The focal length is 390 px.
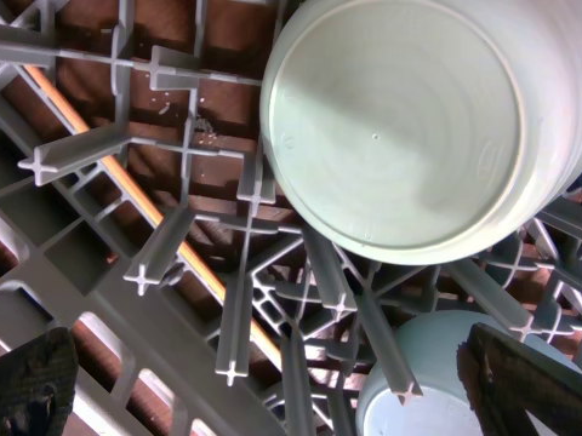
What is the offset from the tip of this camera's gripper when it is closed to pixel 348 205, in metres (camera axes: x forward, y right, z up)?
(0.047, 0.027, 0.039)

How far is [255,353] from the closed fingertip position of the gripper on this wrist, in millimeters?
174

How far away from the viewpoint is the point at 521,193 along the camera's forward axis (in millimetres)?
115

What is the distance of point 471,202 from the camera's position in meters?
0.120

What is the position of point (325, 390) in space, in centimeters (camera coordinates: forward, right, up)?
(26.7, 2.3, -11.7)

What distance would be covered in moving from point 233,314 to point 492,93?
14.5 centimetres

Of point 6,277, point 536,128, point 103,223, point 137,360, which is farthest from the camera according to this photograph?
point 103,223

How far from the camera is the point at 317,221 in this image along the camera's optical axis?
0.152m

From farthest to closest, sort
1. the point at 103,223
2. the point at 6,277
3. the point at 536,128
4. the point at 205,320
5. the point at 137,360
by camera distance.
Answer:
the point at 205,320
the point at 103,223
the point at 137,360
the point at 6,277
the point at 536,128

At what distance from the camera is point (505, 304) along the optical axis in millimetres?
168

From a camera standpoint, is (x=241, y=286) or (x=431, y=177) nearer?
(x=431, y=177)

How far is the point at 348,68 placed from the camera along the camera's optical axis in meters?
0.119

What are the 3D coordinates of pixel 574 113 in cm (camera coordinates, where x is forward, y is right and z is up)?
(11.1, 7.6, 2.8)

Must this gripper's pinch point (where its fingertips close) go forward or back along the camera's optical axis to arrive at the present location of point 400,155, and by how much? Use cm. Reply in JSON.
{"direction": "forward", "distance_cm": 2.9}

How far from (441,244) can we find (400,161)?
1.19 inches

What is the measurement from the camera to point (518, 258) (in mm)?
225

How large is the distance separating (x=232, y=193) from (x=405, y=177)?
0.124 m

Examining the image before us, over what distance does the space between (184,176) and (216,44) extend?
0.237 ft

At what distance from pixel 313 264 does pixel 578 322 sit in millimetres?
186

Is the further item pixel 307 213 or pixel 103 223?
pixel 103 223

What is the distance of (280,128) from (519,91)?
0.072 metres

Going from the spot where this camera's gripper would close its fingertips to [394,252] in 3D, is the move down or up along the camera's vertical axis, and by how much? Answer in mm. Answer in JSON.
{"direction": "up", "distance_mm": 22}

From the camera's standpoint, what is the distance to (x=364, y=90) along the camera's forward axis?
0.120 metres

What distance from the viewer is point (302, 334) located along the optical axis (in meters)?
0.243

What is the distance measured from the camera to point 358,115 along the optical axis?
12.5cm

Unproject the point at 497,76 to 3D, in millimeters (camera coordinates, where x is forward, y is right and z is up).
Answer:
(102, 52, 35)
